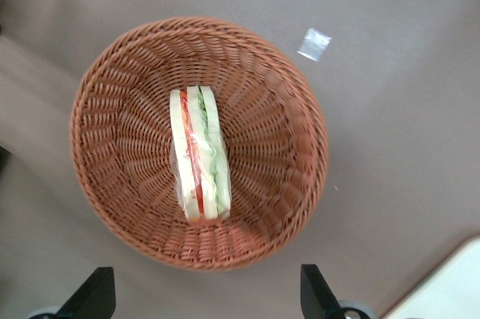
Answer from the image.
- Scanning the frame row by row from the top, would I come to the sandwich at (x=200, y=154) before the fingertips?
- yep
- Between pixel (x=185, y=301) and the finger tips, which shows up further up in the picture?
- the finger tips
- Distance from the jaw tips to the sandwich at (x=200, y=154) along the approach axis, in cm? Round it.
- roughly 16 centimeters
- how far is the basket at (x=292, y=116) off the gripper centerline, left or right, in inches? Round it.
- right 3 inches
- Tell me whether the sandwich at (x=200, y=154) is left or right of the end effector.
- left
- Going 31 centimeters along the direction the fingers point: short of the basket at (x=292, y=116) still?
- nope
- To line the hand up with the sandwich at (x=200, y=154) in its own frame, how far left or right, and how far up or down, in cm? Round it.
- left 1 centimeter; up 3 centimeters
